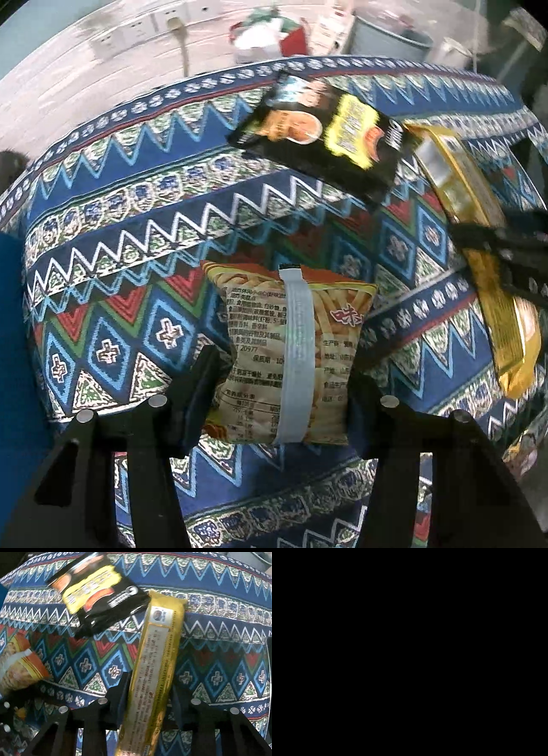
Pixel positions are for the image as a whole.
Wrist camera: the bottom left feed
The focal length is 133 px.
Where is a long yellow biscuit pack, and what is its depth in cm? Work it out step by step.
Pixel: (152, 676)
Opposite edges: (129, 686), (169, 695)
Apparent span = √((169 − 129)² + (695 − 686)²) = 41 px
Actual span ≈ 3.1 cm
Depth = focal length × actual span ÷ apparent span = 133 × 3.1 ÷ 41 = 10.1 cm
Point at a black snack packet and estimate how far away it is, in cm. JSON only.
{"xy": [99, 590], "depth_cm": 12.1}
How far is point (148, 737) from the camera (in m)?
0.085
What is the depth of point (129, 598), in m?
0.127
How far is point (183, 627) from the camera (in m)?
0.141
